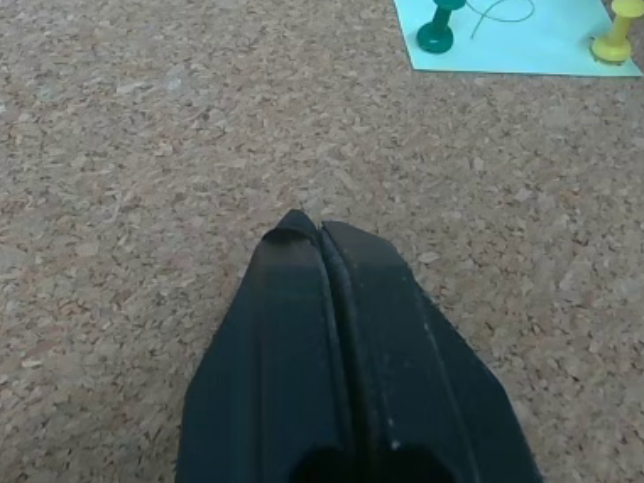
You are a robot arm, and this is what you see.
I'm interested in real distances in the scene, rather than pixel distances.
Between the spot at pixel x=176, y=298 and the spot at pixel x=409, y=19, the distance is 87 millimetres.
Along the camera's viewing axis, the spot at pixel x=139, y=235 is 107 millimetres out.
Looking through the camera, the yellow pushpin at x=619, y=26 is about 144 millimetres away.
